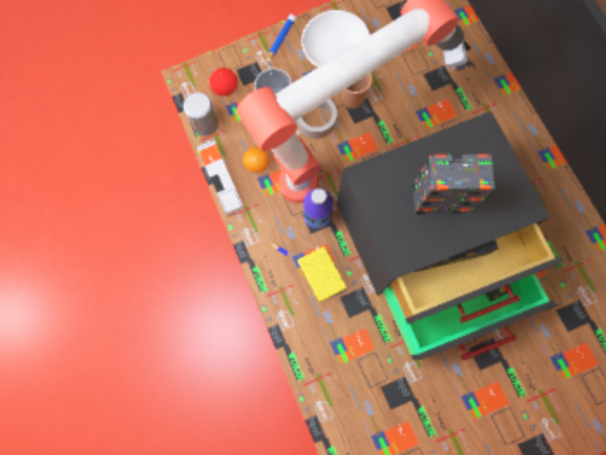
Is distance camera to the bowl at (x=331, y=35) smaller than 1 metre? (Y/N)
N.
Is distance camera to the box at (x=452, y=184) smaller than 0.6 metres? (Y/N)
N.
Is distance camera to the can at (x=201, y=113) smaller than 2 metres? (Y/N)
Y.
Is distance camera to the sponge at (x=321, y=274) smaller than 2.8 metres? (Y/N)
Y.
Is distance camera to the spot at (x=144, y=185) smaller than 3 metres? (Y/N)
Y.
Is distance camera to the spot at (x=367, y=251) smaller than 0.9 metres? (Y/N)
N.
